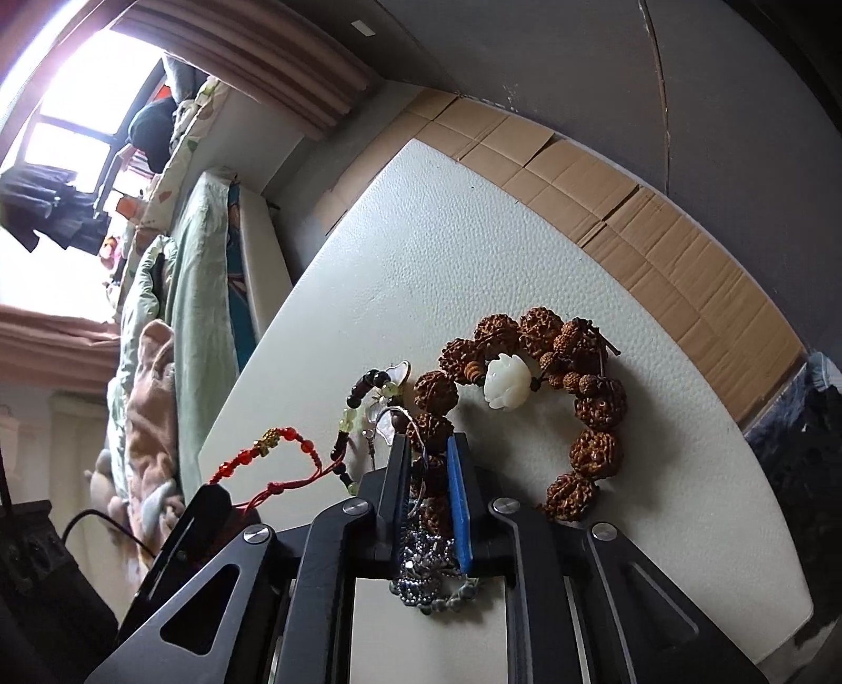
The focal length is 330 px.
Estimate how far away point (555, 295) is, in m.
0.119
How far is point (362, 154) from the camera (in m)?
1.018
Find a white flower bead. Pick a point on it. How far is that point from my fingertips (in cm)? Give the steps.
Where the fingertips would meet: pixel (428, 451), depth ≈ 12.9 cm
White flower bead: pixel (507, 378), depth ≈ 10.4 cm
Forward = object depth - fingertip depth = 10.4 - 12.9 = -2.5 cm
Right of the fingertips ≈ 2.6 cm
Down from the fingertips ≈ -3.1 cm
Straight-line distance = √(forward² + right² + down²) = √((-2.5)² + 2.6² + (-3.1)²) = 4.8 cm
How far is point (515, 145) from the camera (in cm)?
64.4
